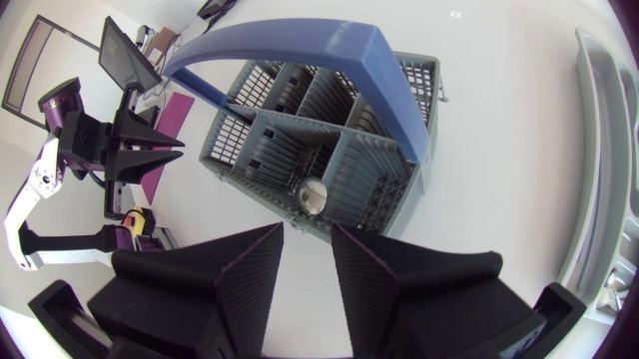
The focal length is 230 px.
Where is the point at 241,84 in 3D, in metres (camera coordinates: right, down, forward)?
(-0.087, -0.105, 0.262)

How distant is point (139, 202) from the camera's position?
2.047ft

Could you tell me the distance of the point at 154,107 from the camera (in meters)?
0.73

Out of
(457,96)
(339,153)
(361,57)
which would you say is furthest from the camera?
(457,96)

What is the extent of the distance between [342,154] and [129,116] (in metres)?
0.22

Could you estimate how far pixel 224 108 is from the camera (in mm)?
251

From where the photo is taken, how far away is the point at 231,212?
1.180 ft

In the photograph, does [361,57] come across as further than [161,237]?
No

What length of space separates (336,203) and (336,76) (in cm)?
13.1

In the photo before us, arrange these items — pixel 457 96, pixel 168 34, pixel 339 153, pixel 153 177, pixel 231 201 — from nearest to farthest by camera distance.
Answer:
pixel 339 153, pixel 457 96, pixel 231 201, pixel 153 177, pixel 168 34

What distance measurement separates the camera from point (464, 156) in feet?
0.68

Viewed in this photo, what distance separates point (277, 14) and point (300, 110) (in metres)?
0.47

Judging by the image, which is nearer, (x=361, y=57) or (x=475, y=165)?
(x=361, y=57)

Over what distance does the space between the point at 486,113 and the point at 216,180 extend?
1.460ft

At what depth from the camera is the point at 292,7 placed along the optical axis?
1.542 ft

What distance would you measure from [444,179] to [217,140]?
0.880 ft

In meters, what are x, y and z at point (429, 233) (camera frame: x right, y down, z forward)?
(0.125, 0.069, 0.208)

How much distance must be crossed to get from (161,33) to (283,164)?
218.6cm

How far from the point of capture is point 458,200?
7.90 inches

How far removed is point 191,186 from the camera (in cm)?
44.8

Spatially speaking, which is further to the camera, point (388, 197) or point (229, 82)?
point (229, 82)

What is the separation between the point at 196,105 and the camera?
0.55 m

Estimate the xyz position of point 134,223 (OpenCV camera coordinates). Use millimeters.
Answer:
(-485, 154, 473)
